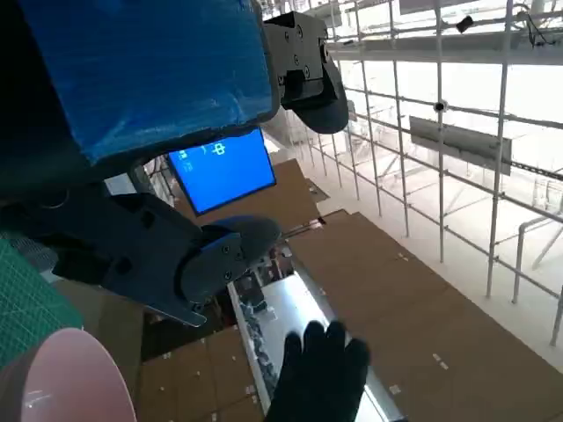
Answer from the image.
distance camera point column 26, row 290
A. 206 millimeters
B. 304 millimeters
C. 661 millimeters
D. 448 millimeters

D

